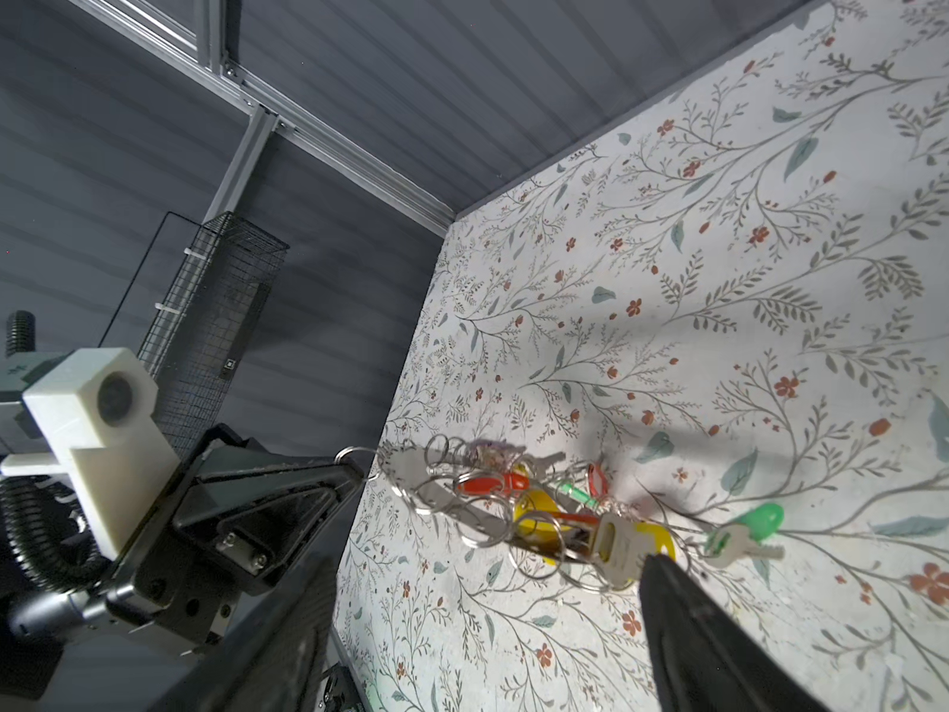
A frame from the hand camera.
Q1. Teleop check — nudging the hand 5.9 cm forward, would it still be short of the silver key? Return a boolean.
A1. True

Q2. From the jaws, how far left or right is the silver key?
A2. Right 14.9 cm.

